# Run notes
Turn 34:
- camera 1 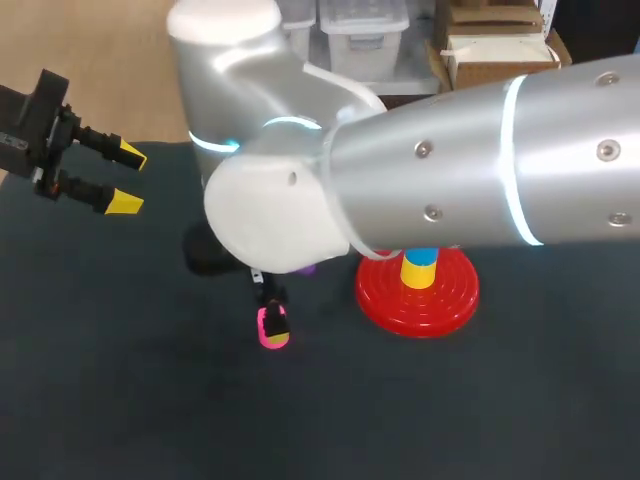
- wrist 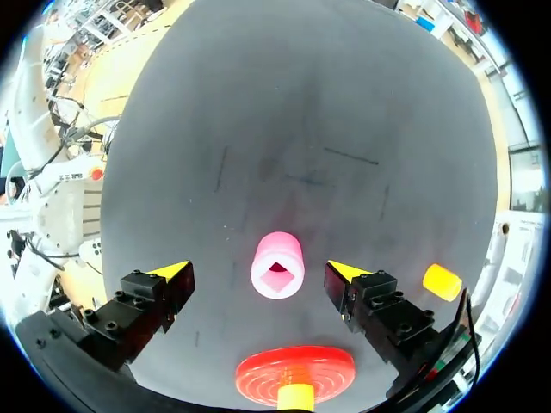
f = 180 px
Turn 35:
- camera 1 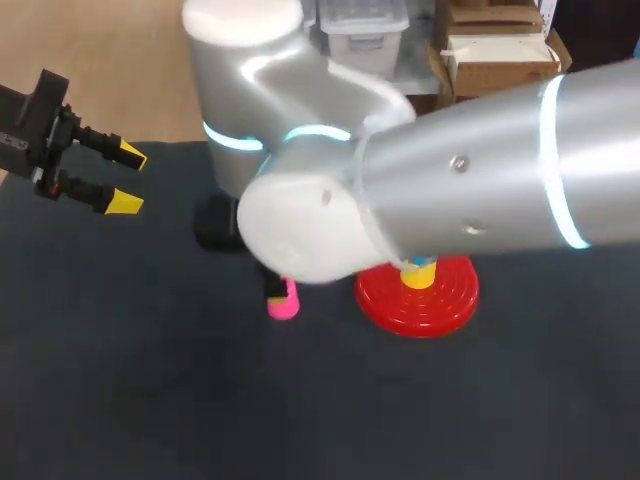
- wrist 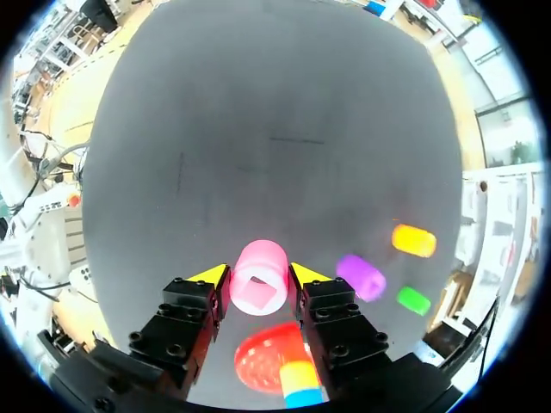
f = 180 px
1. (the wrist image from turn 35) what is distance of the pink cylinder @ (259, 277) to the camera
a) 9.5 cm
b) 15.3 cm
a
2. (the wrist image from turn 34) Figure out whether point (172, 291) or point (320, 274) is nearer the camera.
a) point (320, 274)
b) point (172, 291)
b
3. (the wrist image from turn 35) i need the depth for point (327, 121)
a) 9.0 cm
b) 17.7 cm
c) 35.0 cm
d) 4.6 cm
b
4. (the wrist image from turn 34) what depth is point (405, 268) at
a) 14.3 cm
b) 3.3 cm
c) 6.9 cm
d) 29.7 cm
a
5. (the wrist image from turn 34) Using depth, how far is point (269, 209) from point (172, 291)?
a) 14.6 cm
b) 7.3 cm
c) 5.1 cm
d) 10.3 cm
d
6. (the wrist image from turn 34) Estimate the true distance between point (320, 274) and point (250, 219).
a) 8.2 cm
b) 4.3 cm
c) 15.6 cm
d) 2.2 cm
a
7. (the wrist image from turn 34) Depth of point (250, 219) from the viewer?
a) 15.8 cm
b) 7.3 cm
a
